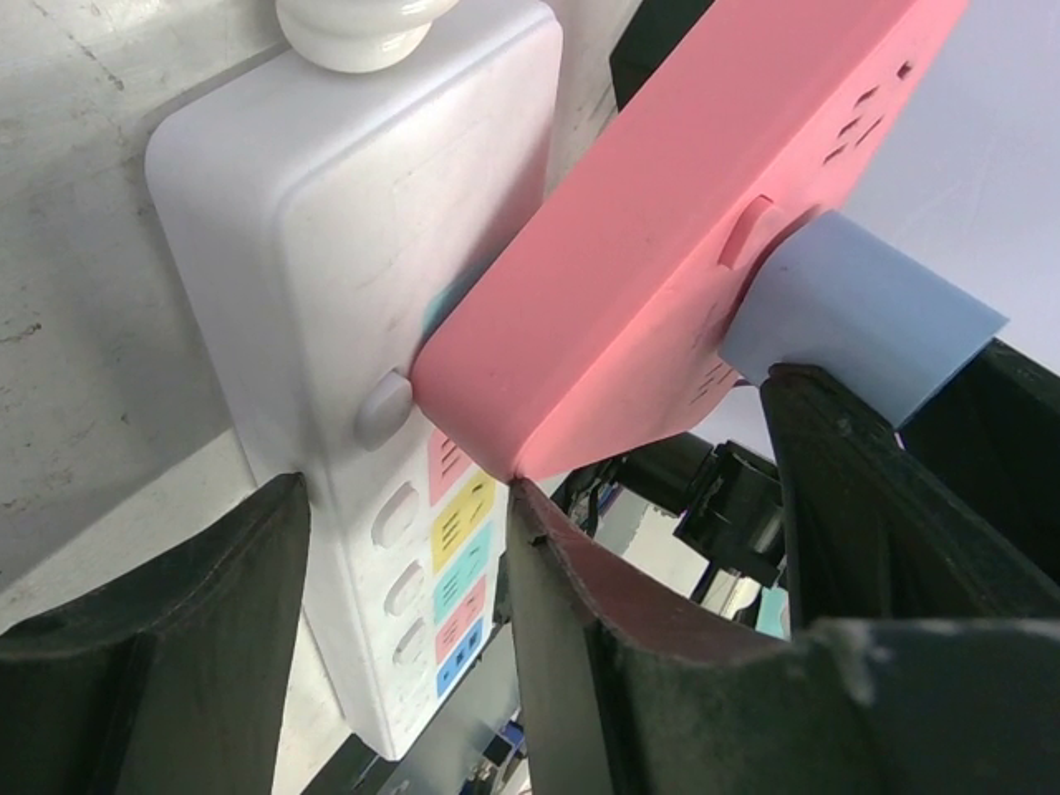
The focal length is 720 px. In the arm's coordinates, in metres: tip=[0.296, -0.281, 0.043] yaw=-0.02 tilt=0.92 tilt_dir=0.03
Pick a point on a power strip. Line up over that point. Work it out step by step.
Power strip: at (345, 186)
Going straight down, the gripper lands at: (370, 467)
Error right in the picture: about 0.000 m
Error up in the picture: about 0.067 m
Picture right, in the arm's axes = (cos(yaw), sin(yaw)) = (cos(-0.02), sin(-0.02)) = (1.000, -0.020)
Picture up, in the arm's axes = (-sin(yaw), cos(yaw)) = (0.020, 1.000)
Move = error right * picture right + error up * picture up = 0.000 * (1.000, -0.020) + 0.067 * (0.020, 1.000) = (0.001, 0.067) m
Goal = tip + move = (0.296, -0.281) + (0.001, 0.067) = (0.297, -0.214) m
Length of the move = sqrt(0.001^2 + 0.067^2) = 0.067 m
Lined up already (within 0.02 m)? 0.067 >= 0.02, so no
